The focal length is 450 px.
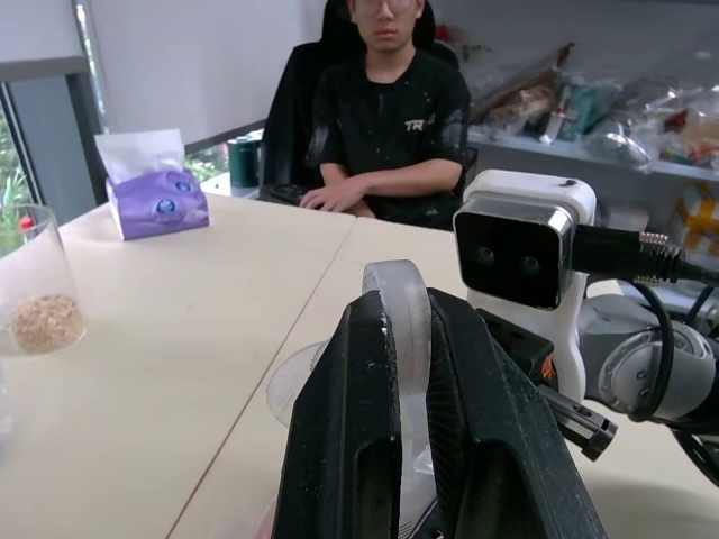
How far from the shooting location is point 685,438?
0.267 metres

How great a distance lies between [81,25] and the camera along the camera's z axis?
794mm

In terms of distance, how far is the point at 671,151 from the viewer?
4.386 feet

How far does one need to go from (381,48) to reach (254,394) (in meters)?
0.858

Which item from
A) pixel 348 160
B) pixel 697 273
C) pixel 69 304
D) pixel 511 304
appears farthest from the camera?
pixel 348 160

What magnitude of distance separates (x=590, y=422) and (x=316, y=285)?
1.357 feet

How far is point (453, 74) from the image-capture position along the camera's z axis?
1065 mm

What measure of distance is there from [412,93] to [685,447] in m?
0.944

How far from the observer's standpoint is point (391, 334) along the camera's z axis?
84 mm

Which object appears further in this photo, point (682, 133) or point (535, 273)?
point (682, 133)

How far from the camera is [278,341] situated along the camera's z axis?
1.432ft

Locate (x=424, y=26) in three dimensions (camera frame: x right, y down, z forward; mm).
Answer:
(154, -597, 1067)

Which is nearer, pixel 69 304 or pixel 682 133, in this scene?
pixel 69 304

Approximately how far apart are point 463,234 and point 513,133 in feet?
4.854

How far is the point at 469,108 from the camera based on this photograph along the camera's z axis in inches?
42.91

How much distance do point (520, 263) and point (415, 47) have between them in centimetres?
108.9

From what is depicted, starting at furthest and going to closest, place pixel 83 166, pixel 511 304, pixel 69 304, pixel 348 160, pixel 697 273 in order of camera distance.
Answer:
pixel 348 160 → pixel 83 166 → pixel 69 304 → pixel 511 304 → pixel 697 273

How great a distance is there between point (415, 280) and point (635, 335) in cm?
19.5

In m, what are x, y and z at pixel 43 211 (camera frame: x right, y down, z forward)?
(-0.274, -0.051, 0.376)

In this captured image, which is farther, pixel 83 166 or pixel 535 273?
pixel 83 166

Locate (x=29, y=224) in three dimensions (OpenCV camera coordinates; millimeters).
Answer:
(-284, -41, 374)

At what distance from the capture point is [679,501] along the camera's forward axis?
312 millimetres

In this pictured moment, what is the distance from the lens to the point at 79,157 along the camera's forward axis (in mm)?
877
